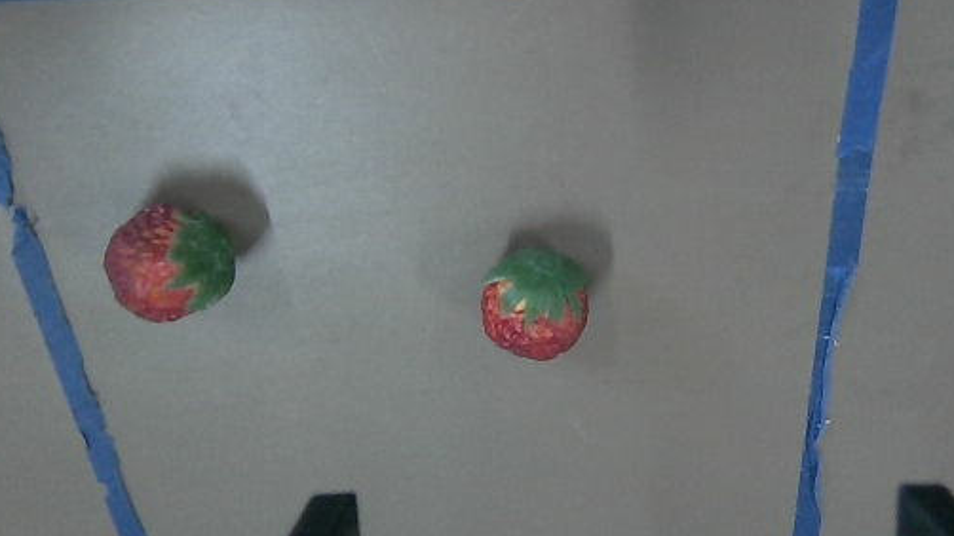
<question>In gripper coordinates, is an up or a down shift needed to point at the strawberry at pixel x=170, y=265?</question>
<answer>up</answer>
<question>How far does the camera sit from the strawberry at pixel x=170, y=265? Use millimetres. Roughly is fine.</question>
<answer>around 231 mm</answer>
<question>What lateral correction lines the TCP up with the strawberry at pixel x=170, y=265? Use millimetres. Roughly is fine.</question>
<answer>left: 114 mm</answer>
